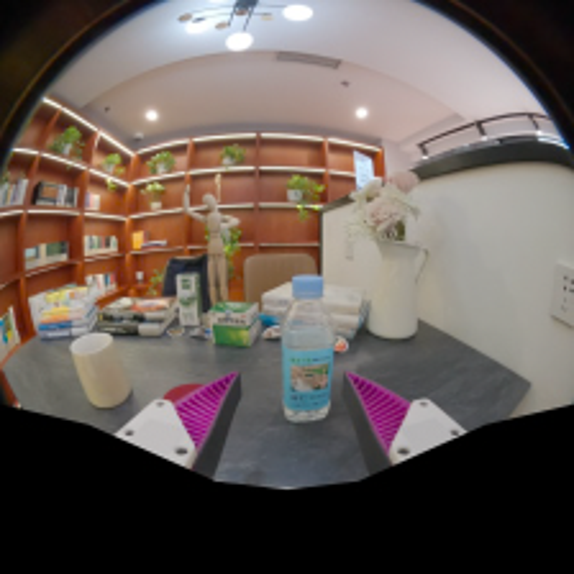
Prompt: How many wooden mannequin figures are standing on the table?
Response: Just one.

Prompt: Measure how far pixel 137,262 and the grey table at 283,442 are from each other. Tell me briefly.
Response: Estimated: 112.4 in.

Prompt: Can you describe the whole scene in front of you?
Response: I'm facing a dark grey table holding a clear bottle with a blue cap, a beige cup, some books, boxes, a wooden figure and a white pitcher of pale flowers. Behind it are lit wooden shelves with books and green potted plants. My two gripper fingers, with purple ribbed insides, reach in from the bottom of the view.

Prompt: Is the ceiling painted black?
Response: No, it's white.

Prompt: Who's farther from the camera here, pixel 278,313 or pixel 254,288? Answer in a sentence.
Response: The farther one is pixel 254,288.

Prompt: how far away is the grey table at 283,442 from the camera in this shot
Answer in a sentence.
Response: It's 8.6 in away.

